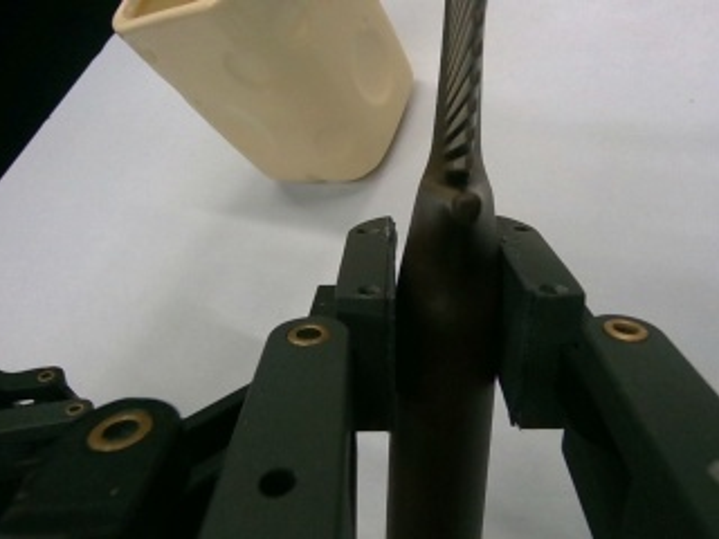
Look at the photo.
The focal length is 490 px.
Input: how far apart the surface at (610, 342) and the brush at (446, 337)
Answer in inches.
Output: 1.1 in
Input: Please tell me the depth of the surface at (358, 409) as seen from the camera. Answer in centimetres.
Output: 8.1 cm
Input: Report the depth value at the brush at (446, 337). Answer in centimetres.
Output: 8.4 cm
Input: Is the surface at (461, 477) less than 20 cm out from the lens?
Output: Yes
